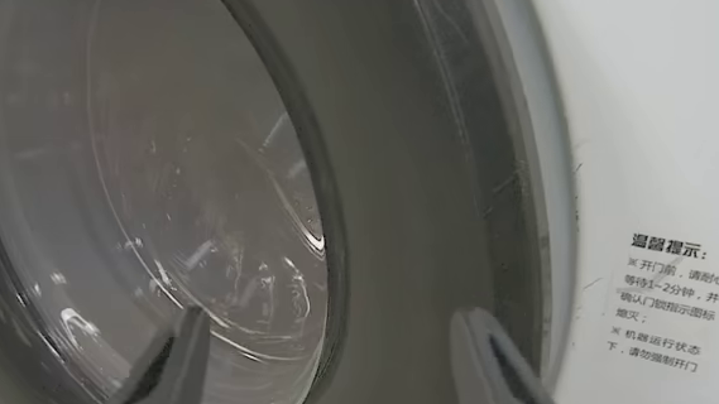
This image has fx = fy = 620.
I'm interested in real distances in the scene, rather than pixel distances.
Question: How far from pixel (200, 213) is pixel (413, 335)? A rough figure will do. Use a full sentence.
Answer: The estimated distance from pixel (200, 213) to pixel (413, 335) is 0.19 metres.

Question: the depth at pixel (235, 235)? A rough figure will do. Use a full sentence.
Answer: Pixel (235, 235) lies at roughly 0.36 metres from the camera.

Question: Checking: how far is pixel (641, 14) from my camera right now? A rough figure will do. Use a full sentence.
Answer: The distance from the camera to pixel (641, 14) is 0.19 metres.

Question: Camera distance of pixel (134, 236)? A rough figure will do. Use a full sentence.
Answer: The range from the camera to pixel (134, 236) is 0.41 metres.

